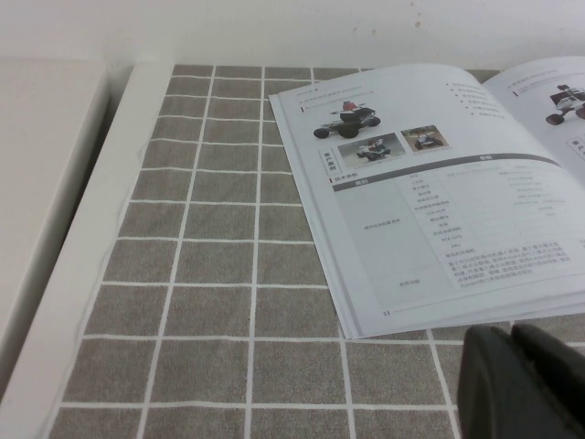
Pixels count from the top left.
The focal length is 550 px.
Along the viewing direction, how far away is the spot at pixel (345,182), in cm? Round it.
Answer: 41
What depth would a depth sensor at the camera report for the spot at pixel (391,162), in cm? Round it.
Answer: 43
What distance is the spot at pixel (118,260) from the camera at, in cm? Round it.
Answer: 35
For this photo, is the spot at pixel (471,385) or the spot at pixel (393,37) closer to the camera?
Answer: spot at pixel (471,385)
What's the distance between the spot at pixel (391,162) and the spot at pixel (393,37), in cm? Round it.
Answer: 20
How far from the camera would you say the spot at pixel (313,332) is, in cm? Round it.
Answer: 31
